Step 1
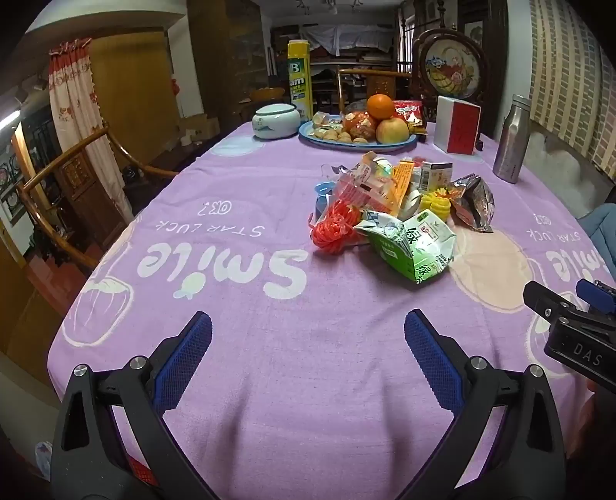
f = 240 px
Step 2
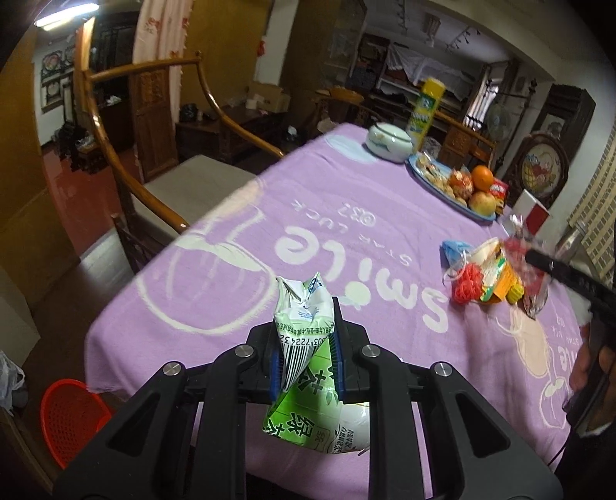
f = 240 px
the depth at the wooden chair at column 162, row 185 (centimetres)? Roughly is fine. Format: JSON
{"value_cm": 73}
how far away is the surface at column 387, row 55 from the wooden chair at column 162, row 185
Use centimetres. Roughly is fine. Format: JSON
{"value_cm": 509}
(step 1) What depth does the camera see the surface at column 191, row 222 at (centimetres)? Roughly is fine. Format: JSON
{"value_cm": 33}
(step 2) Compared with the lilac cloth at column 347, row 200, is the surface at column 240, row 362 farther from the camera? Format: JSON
{"value": false}
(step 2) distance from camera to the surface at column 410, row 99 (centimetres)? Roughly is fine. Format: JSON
{"value_cm": 376}
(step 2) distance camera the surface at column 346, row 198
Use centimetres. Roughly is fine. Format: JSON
{"value_cm": 40}
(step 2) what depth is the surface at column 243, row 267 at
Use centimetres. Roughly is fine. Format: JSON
{"value_cm": 25}
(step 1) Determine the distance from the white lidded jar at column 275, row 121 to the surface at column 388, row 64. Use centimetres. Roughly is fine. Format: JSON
{"value_cm": 482}
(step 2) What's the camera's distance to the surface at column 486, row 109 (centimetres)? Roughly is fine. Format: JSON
{"value_cm": 248}
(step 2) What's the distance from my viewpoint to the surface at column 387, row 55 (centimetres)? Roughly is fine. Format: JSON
{"value_cm": 350}
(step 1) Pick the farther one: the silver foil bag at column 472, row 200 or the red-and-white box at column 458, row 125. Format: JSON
{"value": "red-and-white box"}
